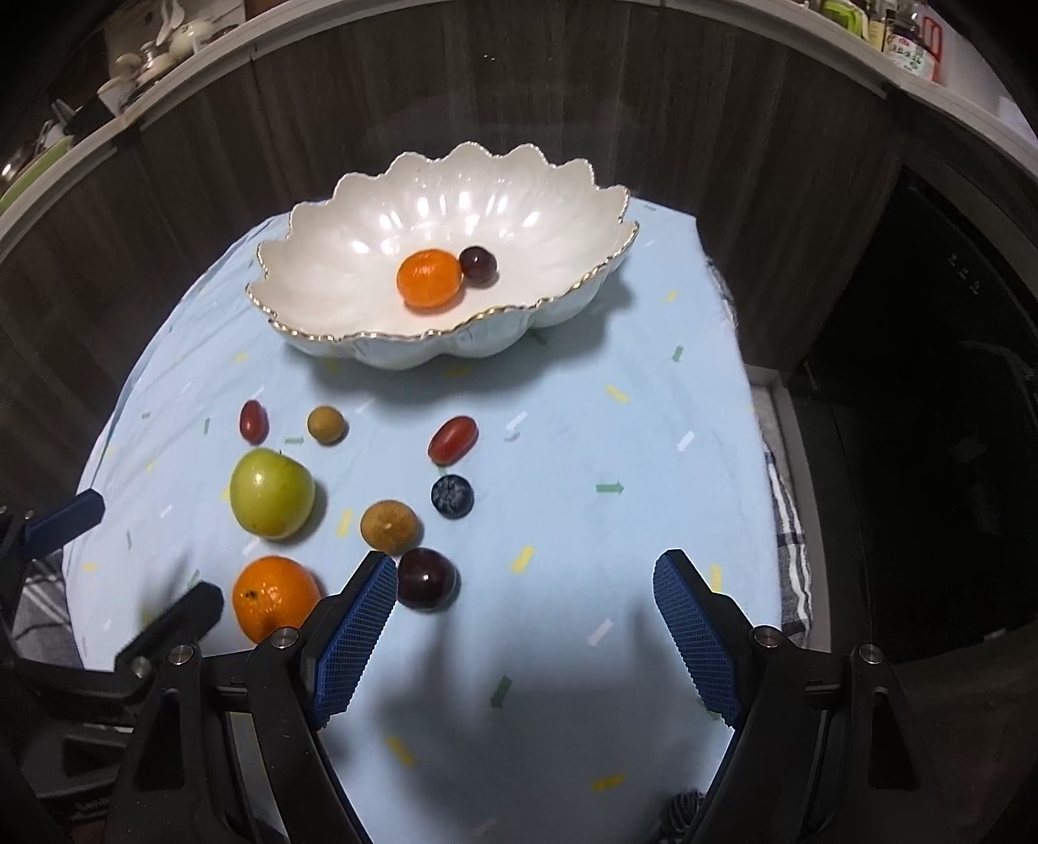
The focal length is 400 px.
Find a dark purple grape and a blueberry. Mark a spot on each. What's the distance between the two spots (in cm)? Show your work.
Dark purple grape: at (477, 261), depth ~ 26.6 cm
Blueberry: at (452, 493), depth ~ 19.4 cm
Difference across the image ~ 15.6 cm
Depth difference = 26.6 - 19.4 = 7.2 cm
Distance = sqrt(difference across the image**2 + depth difference**2) = sqrt(15.6**2 + 7.2**2) = 17.2 cm
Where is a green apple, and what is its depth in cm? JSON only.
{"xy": [272, 487], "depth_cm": 16.7}
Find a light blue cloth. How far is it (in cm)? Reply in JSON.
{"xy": [632, 394], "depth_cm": 23.5}
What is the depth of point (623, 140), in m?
0.433
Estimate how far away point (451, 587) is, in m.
0.168
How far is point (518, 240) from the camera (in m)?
0.324
